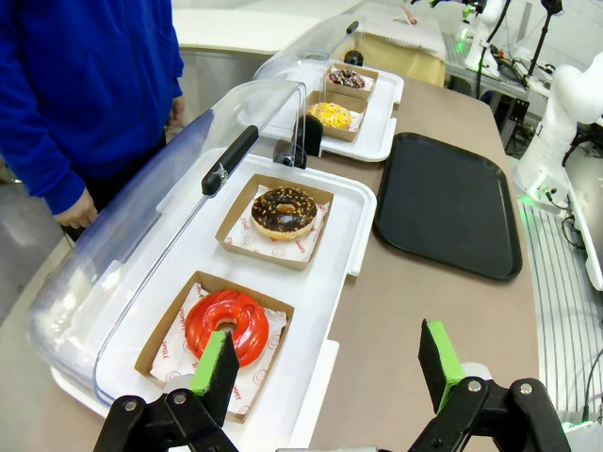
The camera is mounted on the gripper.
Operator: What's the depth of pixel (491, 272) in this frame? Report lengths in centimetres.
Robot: Its depth is about 47.9cm.
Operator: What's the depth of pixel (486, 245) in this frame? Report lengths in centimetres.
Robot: Its depth is about 51.9cm.
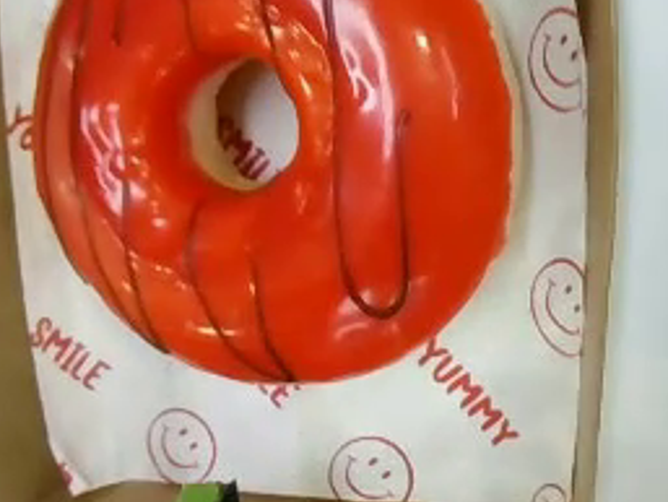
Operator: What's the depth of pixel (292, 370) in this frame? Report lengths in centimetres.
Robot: Its depth is about 16.2cm.
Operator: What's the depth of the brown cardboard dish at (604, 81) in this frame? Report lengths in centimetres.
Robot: Its depth is about 14.9cm.
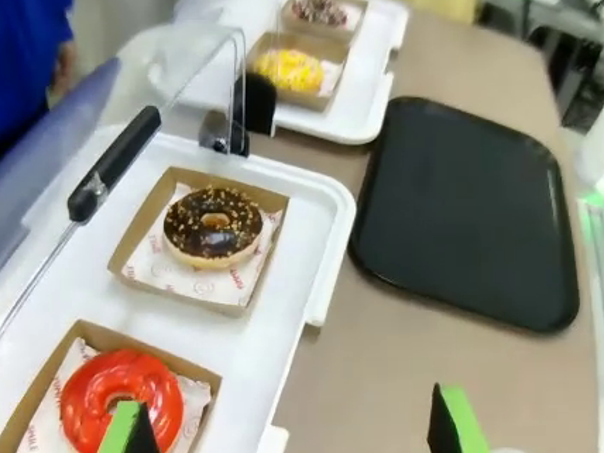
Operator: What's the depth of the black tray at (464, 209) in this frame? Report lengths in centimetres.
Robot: Its depth is about 58.5cm.
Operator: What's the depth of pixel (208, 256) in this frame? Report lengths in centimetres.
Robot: Its depth is about 44.9cm.
